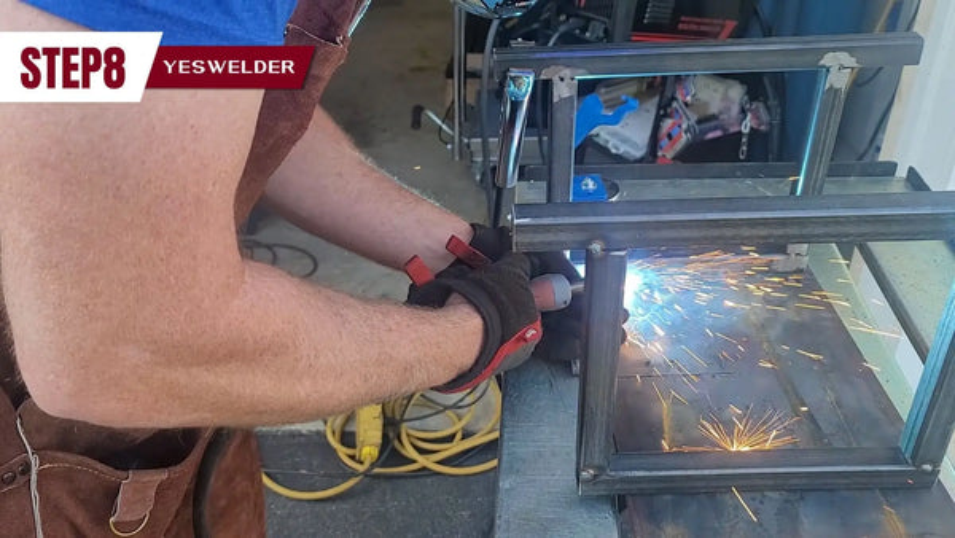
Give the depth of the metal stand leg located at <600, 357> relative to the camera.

about 1.138 m

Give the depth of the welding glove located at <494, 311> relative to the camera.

about 1.199 m

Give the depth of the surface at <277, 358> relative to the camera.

about 1.034 m

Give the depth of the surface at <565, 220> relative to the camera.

about 1.062 m

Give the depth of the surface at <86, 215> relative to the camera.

about 0.875 m

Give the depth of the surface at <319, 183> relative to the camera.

about 1.369 m

